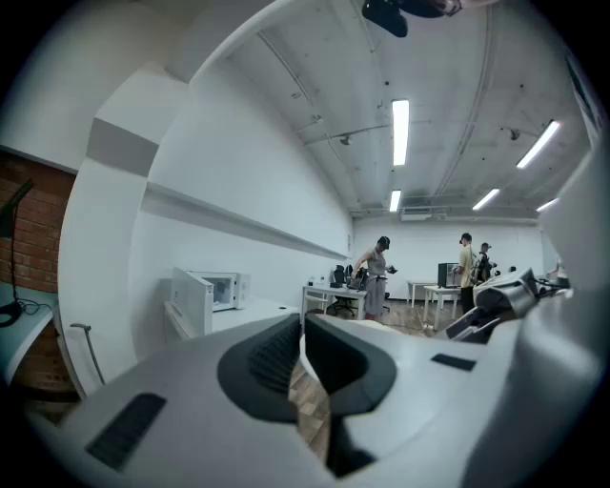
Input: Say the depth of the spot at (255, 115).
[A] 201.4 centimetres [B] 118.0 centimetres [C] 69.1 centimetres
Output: [B]
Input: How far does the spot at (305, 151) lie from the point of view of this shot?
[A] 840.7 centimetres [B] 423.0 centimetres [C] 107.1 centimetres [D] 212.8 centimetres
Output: [D]
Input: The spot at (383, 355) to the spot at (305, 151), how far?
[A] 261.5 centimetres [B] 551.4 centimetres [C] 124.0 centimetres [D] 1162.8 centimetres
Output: [A]
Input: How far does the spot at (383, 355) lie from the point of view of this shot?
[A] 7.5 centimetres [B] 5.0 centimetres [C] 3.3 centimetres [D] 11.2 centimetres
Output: [B]
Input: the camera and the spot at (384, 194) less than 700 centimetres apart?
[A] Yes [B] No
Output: [A]
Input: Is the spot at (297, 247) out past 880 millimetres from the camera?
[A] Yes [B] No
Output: [A]
